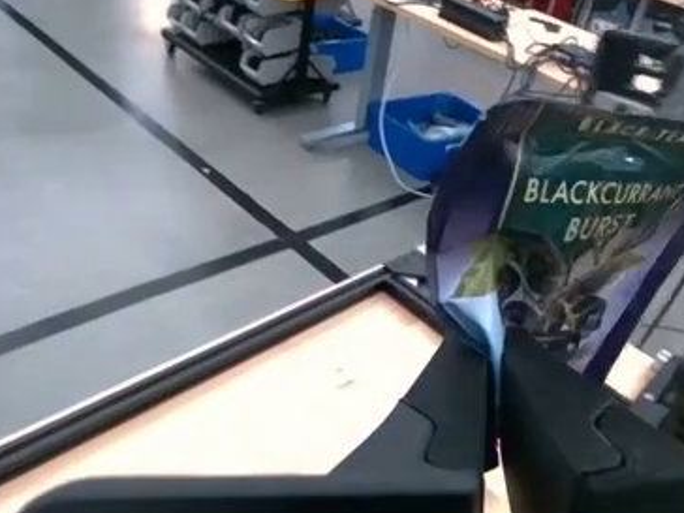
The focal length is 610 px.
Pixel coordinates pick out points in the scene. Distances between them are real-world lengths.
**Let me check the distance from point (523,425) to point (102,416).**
approximately 52 centimetres

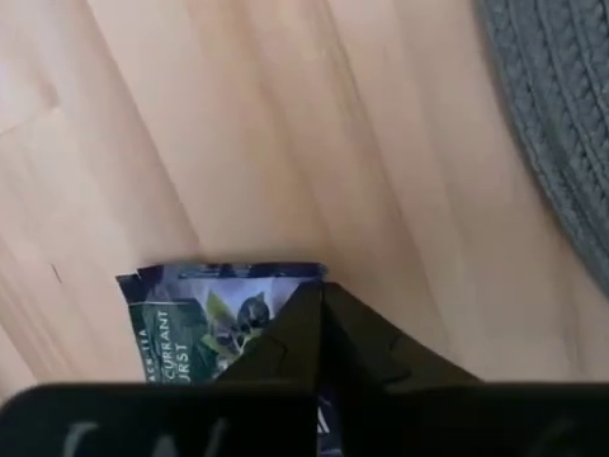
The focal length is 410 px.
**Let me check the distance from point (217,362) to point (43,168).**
approximately 8 centimetres

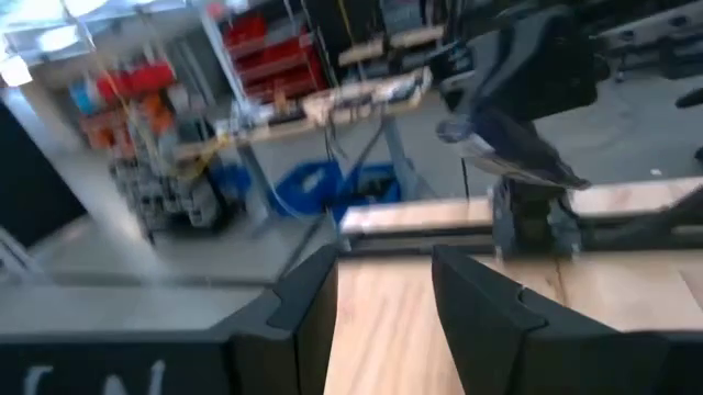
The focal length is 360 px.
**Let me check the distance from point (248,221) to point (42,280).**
approximately 214 centimetres

